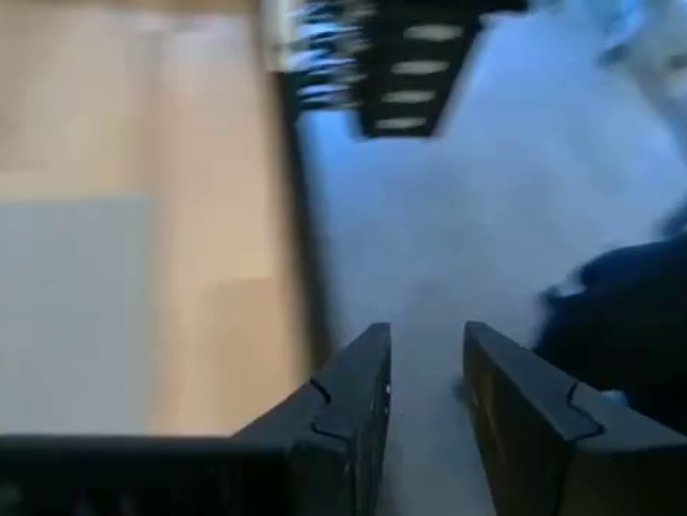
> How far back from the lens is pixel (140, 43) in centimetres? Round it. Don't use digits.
forty centimetres
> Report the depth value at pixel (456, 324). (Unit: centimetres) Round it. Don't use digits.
one hundred twenty-five centimetres
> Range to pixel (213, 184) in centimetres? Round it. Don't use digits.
thirty-four centimetres
